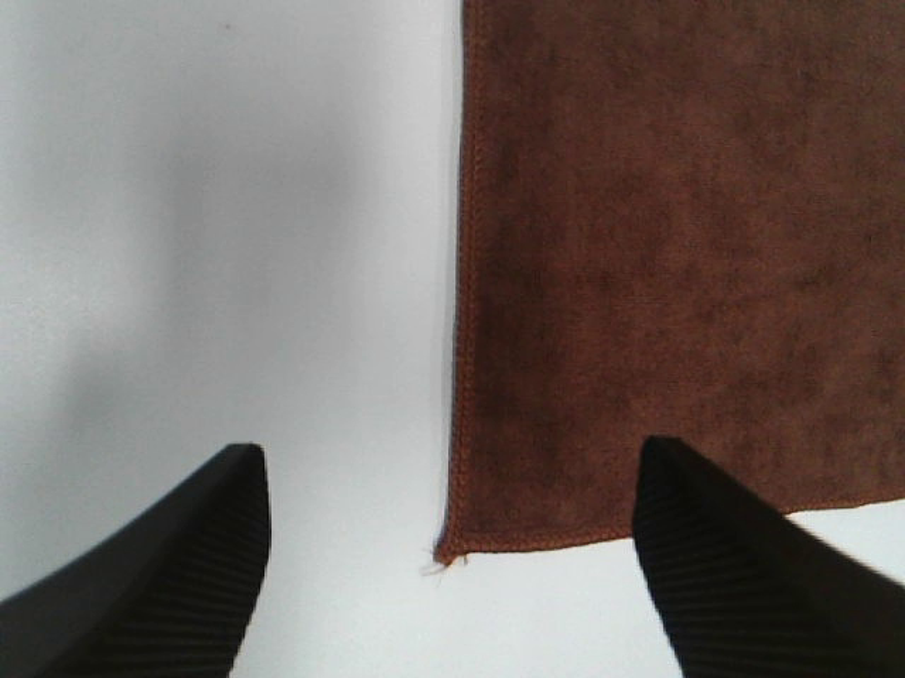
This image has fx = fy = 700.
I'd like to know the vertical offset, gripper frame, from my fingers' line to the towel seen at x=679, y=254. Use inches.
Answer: up 0.4 inches
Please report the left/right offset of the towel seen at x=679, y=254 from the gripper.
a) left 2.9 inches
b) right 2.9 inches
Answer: b
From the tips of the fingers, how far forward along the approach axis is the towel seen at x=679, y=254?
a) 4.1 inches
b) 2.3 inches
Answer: a
